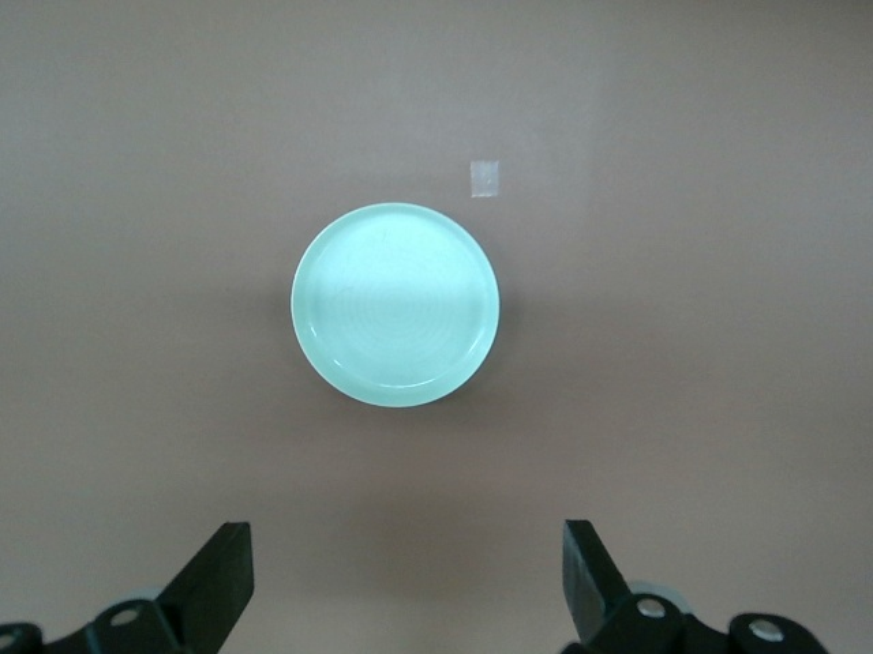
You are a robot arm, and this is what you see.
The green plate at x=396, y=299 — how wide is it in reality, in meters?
0.184 meters
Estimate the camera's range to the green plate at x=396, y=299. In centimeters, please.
48.1 centimeters
